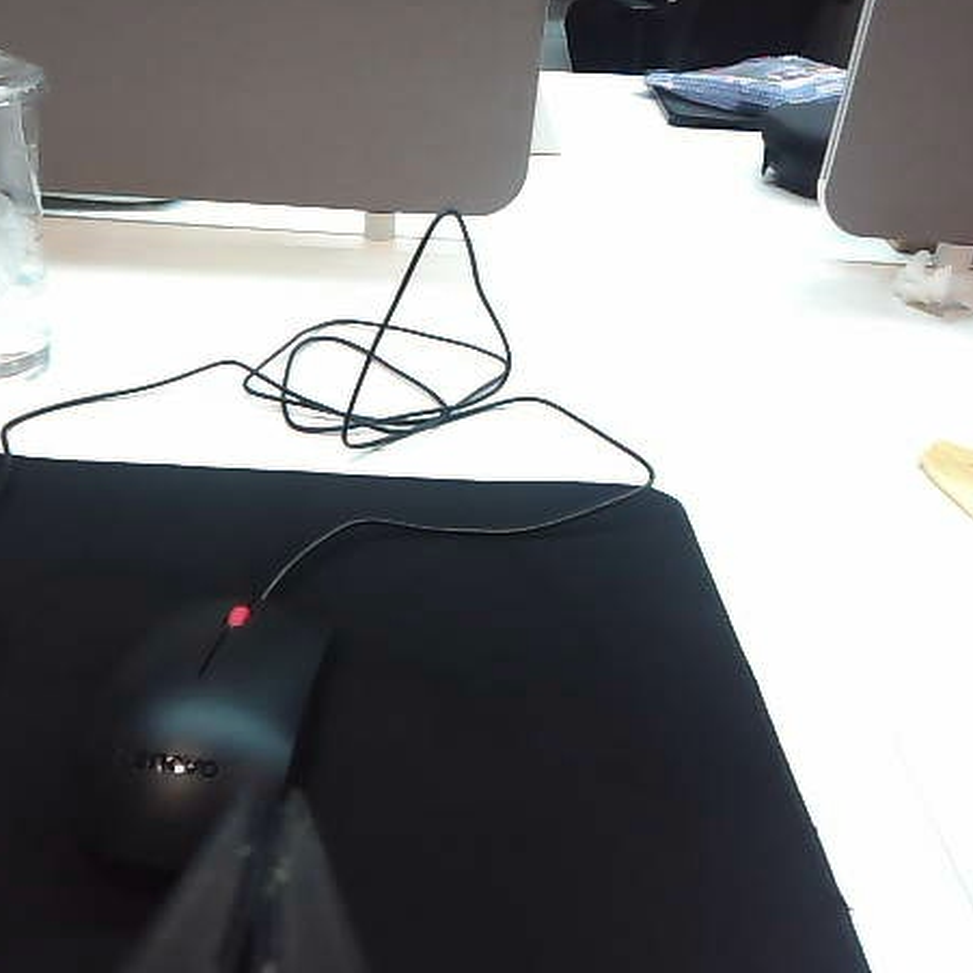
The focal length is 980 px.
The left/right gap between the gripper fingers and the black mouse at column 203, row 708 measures 0.038 metres to the left.
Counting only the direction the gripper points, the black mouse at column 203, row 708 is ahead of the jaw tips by 0.129 metres.
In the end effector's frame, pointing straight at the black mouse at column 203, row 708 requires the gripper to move down.
